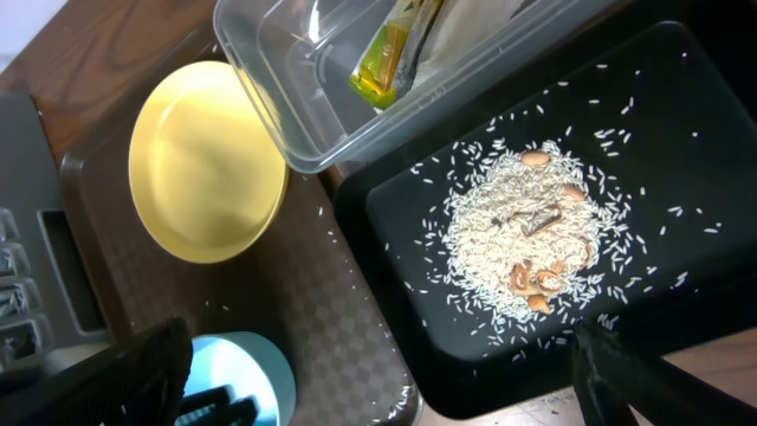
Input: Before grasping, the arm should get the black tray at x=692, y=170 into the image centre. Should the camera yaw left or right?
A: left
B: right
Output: B
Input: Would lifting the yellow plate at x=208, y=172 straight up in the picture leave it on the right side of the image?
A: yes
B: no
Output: B
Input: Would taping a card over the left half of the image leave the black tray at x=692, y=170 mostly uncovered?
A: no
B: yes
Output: B
